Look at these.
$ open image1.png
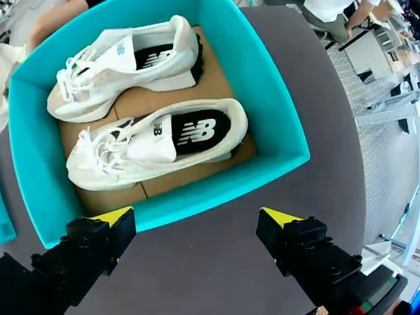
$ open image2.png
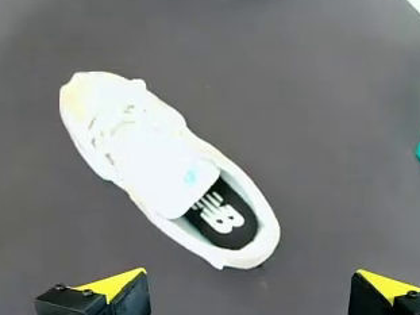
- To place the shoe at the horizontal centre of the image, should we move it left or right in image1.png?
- right
